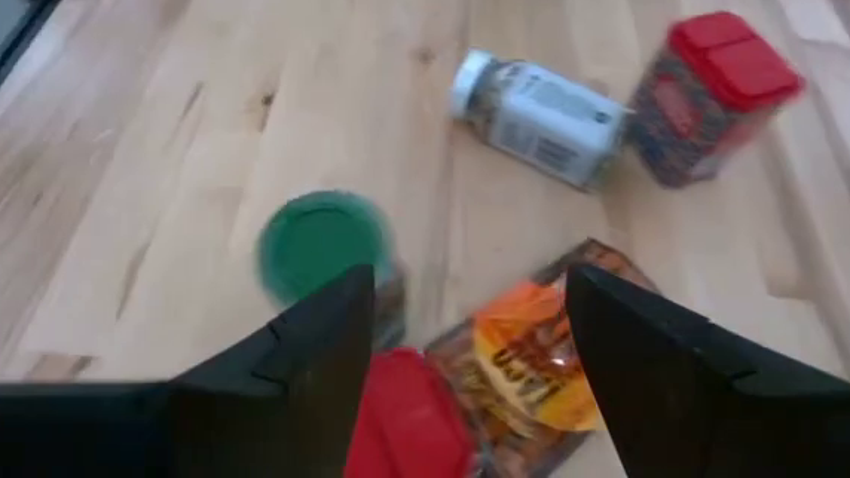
Prompt: In pixel coordinates where y counts downward from the top row, which of the green-lidded jar or the red lid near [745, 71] has the smaller y value?
Response: The red lid

Prompt: Approaching the green-lidded jar to sweep it apart from the orange-red packet near [504, 357]: come at it from the right or left, in camera terms?
Response: Right

Prompt: Does hugging the left side of the frame give more or less clearance from the red lid than hugging the right side?
Response: More

Prompt: Which side of the orange-red packet near [504, 357], right or left, should a spoon go if it must sit between the orange-red packet near [504, 357] and the green-lidded jar in the picture?
Response: Left

Prompt: Subtracting the camera distance of the orange-red packet near [504, 357] from that of the green-lidded jar, is the result positive or negative?
Response: Negative

Prompt: Counting pixel rows from the top of the image, which of the green-lidded jar or the red lid has the higher row index?
Response: The green-lidded jar

